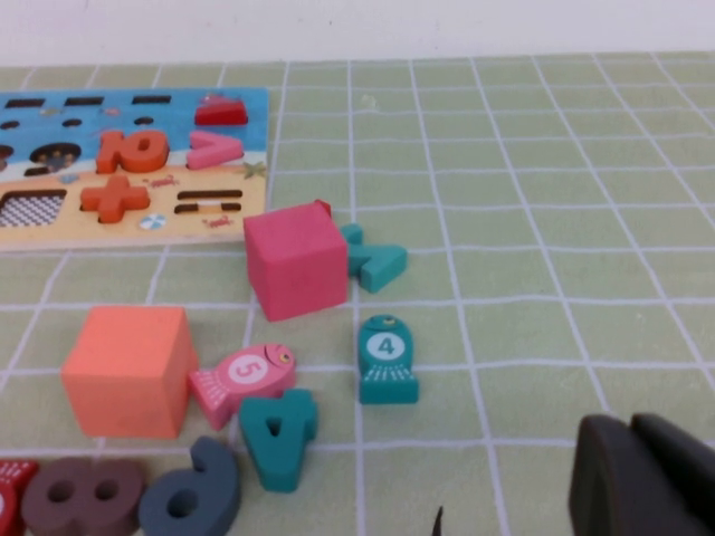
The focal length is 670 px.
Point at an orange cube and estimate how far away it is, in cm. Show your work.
Pixel: (126, 370)
Edge pixels: (126, 436), (131, 306)
Span in pixels = sqrt((131 - 126)^2 + (436 - 306)^2) = 130 px
True span: about 4.9 cm
Distance = focal length * true span / span in pixels = 670 * 4.9 / 130 = 25.3 cm
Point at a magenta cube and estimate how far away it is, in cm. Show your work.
Pixel: (296, 265)
Edge pixels: (285, 209), (311, 312)
Span in pixels = sqrt((311 - 285)^2 + (312 - 209)^2) = 106 px
True span: about 4.9 cm
Distance = focal length * true span / span in pixels = 670 * 4.9 / 106 = 31.0 cm
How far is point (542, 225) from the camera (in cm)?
36.9
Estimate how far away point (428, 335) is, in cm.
30.1
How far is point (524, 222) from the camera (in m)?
0.37
